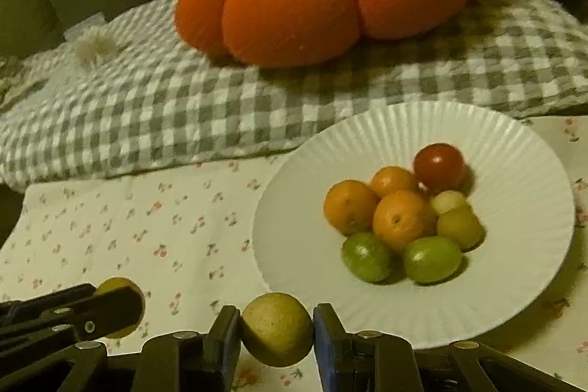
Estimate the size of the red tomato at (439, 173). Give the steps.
True size ≈ 3.2 cm
Opposite edges: (434, 144), (443, 190)
Size in the image = sqrt((443 - 434)^2 + (190 - 144)^2) = 47 px
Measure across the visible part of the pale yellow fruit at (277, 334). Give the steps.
True size ≈ 2.3 cm
Opposite edges: (277, 292), (277, 366)
Size in the image = 366 - 292 = 74 px
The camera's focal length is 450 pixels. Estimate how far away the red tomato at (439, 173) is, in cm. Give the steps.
Depth = focal length * true size / size in the image = 450 * 3.2 / 47 = 30.6 cm
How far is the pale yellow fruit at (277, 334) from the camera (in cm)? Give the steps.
Depth = focal length * true size / size in the image = 450 * 2.3 / 74 = 14.0 cm
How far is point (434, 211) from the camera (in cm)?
27.4
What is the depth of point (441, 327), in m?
0.212
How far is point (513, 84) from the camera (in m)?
0.327
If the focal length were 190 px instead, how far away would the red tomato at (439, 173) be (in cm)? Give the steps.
Depth = focal length * true size / size in the image = 190 * 3.2 / 47 = 12.9 cm
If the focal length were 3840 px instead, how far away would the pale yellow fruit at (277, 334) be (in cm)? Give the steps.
Depth = focal length * true size / size in the image = 3840 * 2.3 / 74 = 119.4 cm
